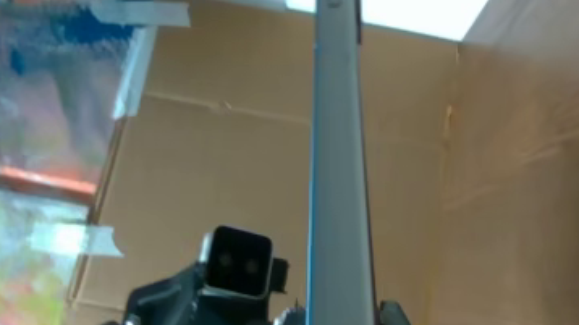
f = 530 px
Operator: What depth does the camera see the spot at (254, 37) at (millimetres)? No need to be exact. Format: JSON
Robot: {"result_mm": 1057}
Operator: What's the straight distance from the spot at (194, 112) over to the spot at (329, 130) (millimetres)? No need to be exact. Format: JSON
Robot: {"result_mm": 946}
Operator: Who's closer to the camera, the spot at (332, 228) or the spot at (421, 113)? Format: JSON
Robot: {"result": "spot at (332, 228)"}
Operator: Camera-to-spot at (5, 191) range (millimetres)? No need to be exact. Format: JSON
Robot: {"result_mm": 1001}
